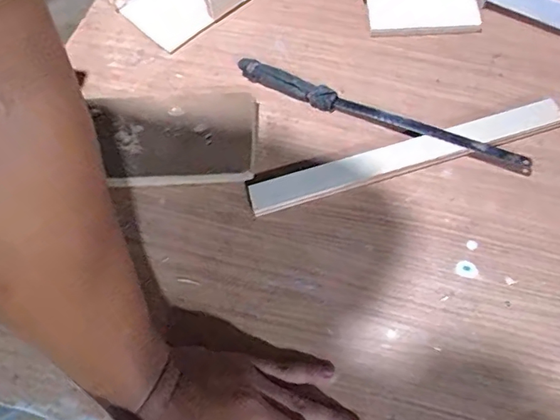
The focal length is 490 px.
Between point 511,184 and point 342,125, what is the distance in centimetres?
17.4

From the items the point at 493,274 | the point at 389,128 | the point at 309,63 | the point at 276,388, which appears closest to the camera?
the point at 276,388

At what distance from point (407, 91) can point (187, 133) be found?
0.232 metres

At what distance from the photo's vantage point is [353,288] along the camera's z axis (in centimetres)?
41.9

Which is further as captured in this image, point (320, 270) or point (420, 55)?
point (420, 55)

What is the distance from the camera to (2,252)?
22.2 centimetres

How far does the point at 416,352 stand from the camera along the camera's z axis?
39.1 cm

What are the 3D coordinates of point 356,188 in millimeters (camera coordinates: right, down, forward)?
(73, -21, 458)

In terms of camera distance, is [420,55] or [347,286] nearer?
[347,286]

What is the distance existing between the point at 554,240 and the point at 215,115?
0.343m

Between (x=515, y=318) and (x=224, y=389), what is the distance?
243mm

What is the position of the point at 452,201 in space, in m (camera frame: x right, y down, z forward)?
(0.162, -0.008, 0.445)

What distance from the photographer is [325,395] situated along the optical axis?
1.255 ft

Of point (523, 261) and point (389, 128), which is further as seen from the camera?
point (389, 128)

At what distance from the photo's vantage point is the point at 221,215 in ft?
1.519

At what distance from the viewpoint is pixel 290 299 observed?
16.61 inches

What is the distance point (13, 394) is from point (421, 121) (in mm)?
424

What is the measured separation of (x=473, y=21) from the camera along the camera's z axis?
52.2 centimetres

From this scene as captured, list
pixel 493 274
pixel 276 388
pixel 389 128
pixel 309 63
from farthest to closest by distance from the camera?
1. pixel 309 63
2. pixel 389 128
3. pixel 493 274
4. pixel 276 388

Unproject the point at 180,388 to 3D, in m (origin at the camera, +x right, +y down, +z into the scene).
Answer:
(-0.067, 0.121, 0.340)

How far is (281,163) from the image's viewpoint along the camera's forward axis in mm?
475

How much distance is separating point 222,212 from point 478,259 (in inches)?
9.28

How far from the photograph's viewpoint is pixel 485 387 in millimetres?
375
